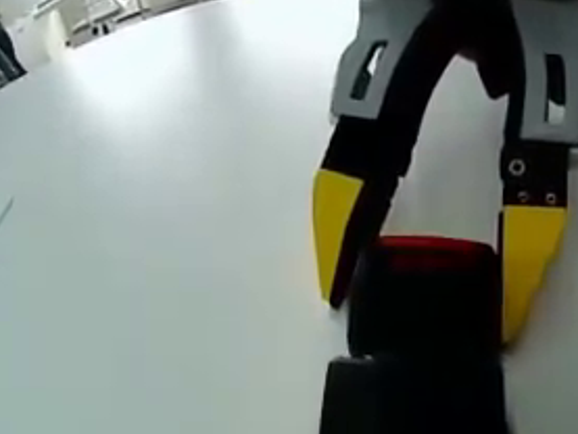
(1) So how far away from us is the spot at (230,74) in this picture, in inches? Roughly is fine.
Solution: Roughly 14 in
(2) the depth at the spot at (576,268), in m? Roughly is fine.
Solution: Roughly 0.15 m
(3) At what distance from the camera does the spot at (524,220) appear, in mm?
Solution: Roughly 121 mm
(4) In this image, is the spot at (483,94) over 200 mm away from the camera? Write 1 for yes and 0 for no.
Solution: 1
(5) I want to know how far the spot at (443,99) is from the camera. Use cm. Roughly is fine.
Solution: Roughly 26 cm
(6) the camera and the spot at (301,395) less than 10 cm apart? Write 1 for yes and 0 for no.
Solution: 0
